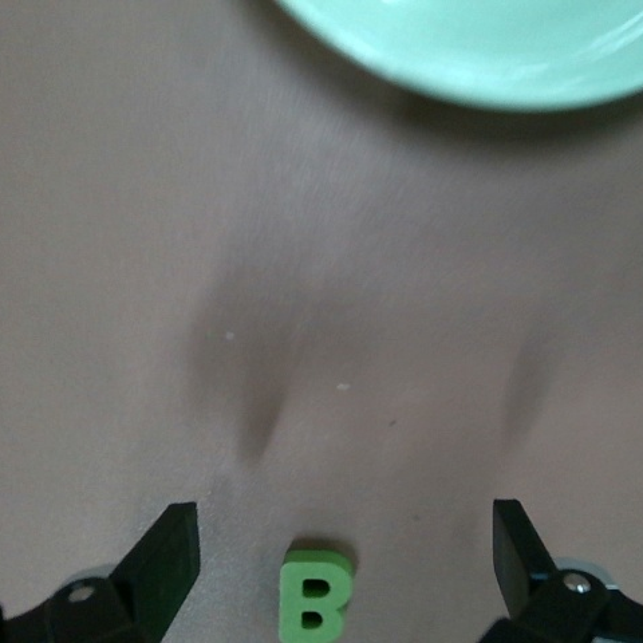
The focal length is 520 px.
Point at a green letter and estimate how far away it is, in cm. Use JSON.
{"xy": [315, 576], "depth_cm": 18.1}
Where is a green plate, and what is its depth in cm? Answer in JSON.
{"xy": [503, 54], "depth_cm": 16.4}
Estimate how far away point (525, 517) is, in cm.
13.6
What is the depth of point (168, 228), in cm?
17.2
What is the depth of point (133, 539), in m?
0.18
